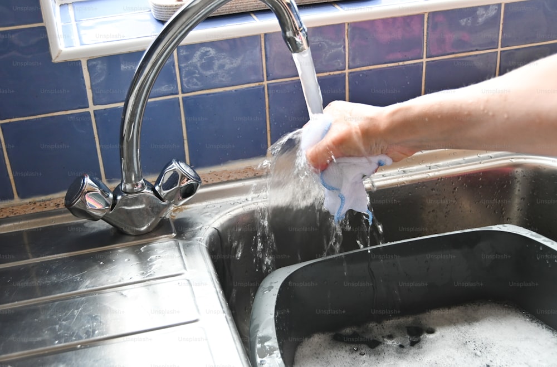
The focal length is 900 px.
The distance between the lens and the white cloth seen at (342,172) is 40.9 inches.
